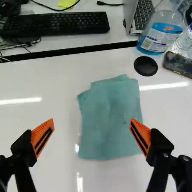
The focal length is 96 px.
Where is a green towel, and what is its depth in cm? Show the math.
Location: (110, 120)
Edge pixels: (109, 78), (110, 159)
Apparent size = √((110 − 109)² + (159 − 78)²) = 81 px
True size ≈ 24.7 cm
Depth = focal length × true size ÷ apparent size = 96 × 24.7 ÷ 81 = 29.3 cm
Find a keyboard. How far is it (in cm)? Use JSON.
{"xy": [55, 22], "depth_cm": 38.7}
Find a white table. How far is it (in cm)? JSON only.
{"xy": [10, 131], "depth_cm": 29.9}
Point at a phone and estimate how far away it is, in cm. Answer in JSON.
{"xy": [184, 67], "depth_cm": 34.7}
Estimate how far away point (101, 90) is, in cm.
31.5
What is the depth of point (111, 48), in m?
0.401
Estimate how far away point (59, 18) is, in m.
0.396
